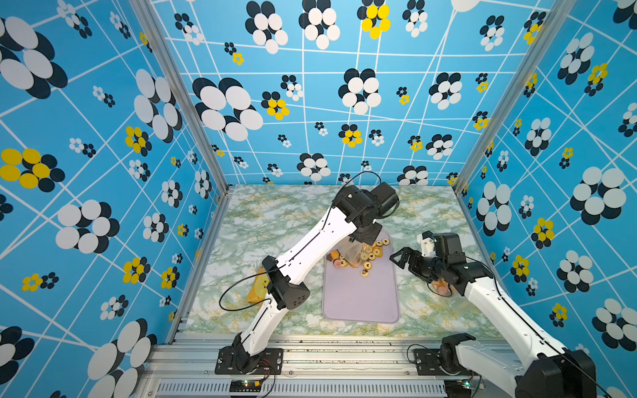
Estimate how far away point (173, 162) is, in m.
0.88
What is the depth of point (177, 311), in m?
0.90
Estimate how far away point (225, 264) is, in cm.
97.3
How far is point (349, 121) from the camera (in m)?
1.00
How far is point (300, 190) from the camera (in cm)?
122.1
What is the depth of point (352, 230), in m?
0.52
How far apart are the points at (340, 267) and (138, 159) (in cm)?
74.5
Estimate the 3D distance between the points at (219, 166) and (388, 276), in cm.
91.0
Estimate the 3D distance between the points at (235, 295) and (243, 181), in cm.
58.6
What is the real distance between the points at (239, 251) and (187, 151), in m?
0.45
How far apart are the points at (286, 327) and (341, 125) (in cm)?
79.9
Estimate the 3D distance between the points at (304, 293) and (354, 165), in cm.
77.2
